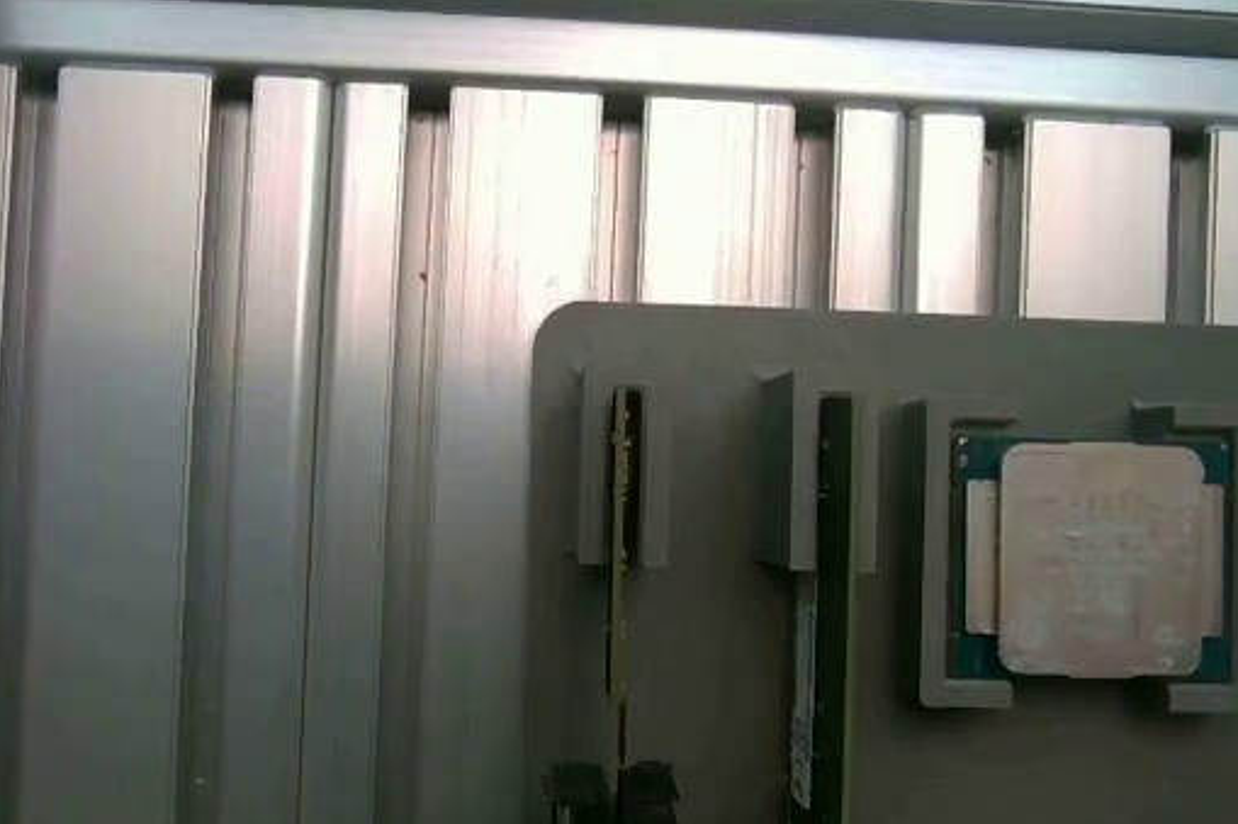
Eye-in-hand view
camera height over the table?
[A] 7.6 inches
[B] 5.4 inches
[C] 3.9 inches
A
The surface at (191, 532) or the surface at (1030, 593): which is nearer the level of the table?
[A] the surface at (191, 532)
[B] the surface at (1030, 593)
A
